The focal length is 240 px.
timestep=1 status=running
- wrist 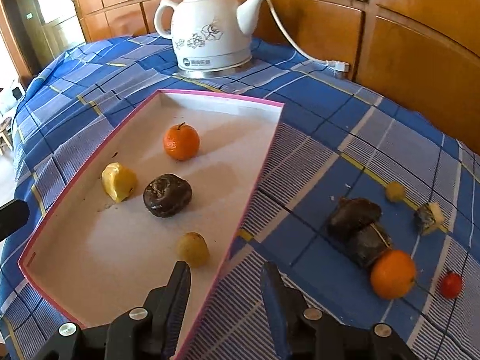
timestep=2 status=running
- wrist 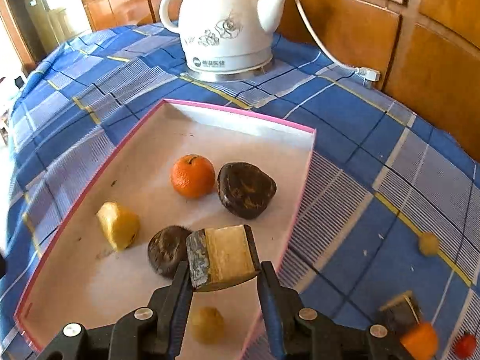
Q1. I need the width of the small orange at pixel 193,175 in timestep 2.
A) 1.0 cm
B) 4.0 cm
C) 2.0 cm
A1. B

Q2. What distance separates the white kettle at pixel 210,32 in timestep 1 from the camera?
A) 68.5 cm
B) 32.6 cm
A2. B

